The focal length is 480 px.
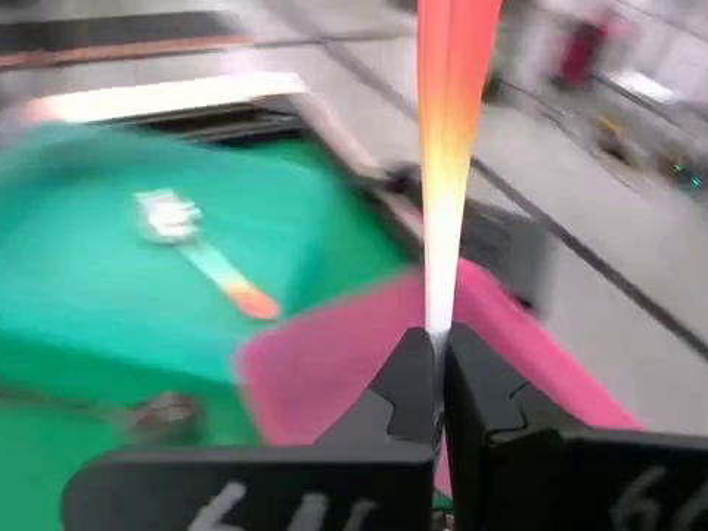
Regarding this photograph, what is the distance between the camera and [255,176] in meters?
0.434

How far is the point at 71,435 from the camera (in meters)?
0.297

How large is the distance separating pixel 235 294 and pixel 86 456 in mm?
149

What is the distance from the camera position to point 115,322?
35.0 cm

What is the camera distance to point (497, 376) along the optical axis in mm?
76

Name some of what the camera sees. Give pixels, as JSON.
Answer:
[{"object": "orange-red-handled spoon", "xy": [449, 164]}]

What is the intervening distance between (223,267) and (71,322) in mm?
115

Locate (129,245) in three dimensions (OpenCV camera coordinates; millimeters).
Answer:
(-189, -17, 410)

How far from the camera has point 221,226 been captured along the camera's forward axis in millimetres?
441

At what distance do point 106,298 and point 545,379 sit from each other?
0.329 meters

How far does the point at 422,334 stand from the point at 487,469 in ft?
0.118

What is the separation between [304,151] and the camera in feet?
1.811

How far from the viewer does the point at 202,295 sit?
38.4 centimetres

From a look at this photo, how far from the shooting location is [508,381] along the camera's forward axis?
74mm

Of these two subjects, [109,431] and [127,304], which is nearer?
[109,431]

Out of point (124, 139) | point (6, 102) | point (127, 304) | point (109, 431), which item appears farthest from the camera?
point (6, 102)

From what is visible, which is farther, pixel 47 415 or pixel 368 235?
pixel 368 235

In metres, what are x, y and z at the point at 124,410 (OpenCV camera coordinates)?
(-0.147, 0.093, 0.312)
